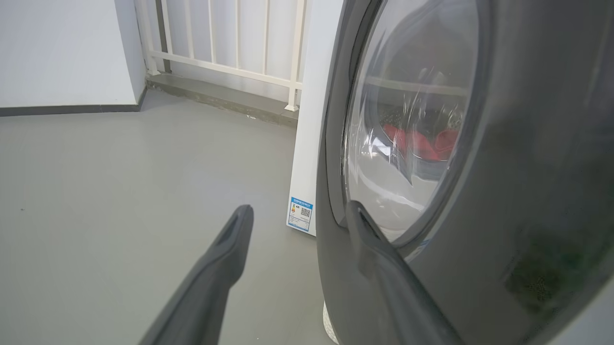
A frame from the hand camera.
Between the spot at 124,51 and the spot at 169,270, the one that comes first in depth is the spot at 169,270.
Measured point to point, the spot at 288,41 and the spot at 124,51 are 77.5 centimetres apart.
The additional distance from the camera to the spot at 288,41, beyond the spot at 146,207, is 43.8 centimetres.
